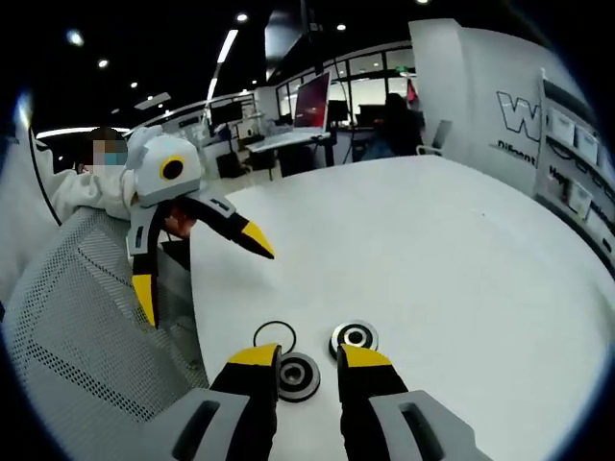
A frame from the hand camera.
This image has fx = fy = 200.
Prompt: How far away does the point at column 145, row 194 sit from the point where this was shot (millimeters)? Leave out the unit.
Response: 150

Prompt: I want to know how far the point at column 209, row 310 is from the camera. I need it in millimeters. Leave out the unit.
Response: 217

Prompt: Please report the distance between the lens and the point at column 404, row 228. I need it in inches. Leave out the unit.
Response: 13.1

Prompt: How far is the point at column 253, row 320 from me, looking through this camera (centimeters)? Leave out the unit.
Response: 20.6

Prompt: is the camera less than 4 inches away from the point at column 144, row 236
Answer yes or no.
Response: no

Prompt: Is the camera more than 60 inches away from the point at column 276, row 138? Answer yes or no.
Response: no

